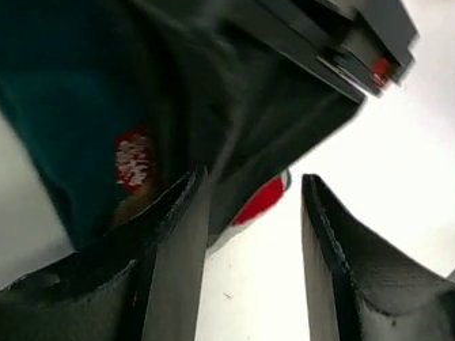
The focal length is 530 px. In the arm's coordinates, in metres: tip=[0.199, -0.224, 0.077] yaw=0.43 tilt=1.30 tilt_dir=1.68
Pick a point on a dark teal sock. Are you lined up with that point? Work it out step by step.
Dark teal sock: at (25, 18)
Where the gripper would land if lowered vertically: (120, 201)
Gap right in the picture ≈ -0.047 m
Gap up in the picture ≈ 0.053 m
Picture right, in the arm's axes = (cos(yaw), sin(yaw)) = (cos(0.43), sin(0.43)) = (0.909, 0.417)
Picture up, in the arm's axes = (-sin(yaw), cos(yaw)) = (-0.417, 0.909)
Move = gap right × picture right + gap up × picture up = -0.047 × (0.909, 0.417) + 0.053 × (-0.417, 0.909) = (-0.065, 0.029) m
New position = tip + move = (0.199, -0.224) + (-0.065, 0.029) = (0.134, -0.195) m
Length of the move = √((-0.065)² + 0.029²) = 0.071 m
Lined up (within 0.02 m)? 0.071 ≥ 0.02, so no
